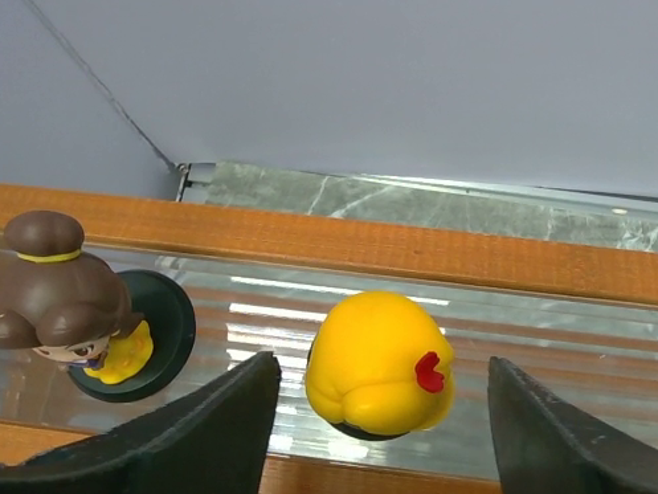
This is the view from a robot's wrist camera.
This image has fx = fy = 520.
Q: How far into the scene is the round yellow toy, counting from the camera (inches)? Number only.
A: 4.5
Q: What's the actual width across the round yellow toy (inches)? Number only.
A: 1.4
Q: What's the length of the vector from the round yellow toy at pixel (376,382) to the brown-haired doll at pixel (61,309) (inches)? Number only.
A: 3.2
